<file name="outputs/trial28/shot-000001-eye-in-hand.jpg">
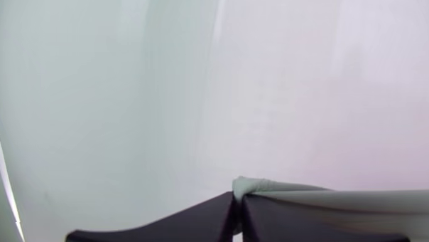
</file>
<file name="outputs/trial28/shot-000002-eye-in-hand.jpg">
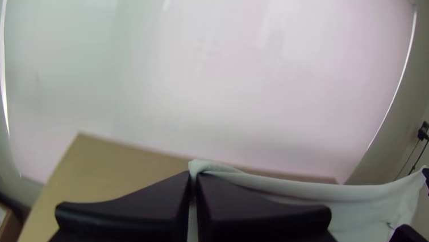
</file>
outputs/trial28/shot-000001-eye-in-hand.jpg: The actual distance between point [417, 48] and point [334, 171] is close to 12.1 inches.
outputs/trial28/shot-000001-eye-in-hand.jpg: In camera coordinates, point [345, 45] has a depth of 14.4 inches.
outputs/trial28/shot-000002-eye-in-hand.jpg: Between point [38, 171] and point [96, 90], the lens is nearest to point [96, 90].
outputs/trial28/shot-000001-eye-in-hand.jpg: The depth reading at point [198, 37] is 15.3 inches.
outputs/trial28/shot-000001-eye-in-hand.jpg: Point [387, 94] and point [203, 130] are 13.6 inches apart.
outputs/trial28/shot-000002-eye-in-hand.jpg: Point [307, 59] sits 23.7 inches from the camera.
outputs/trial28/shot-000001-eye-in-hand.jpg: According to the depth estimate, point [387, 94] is 14.6 inches from the camera.
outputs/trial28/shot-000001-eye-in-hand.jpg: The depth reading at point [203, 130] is 16.6 inches.
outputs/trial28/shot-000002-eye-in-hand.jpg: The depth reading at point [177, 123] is 25.0 inches.
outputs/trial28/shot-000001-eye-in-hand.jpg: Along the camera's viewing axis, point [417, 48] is 13.6 inches out.
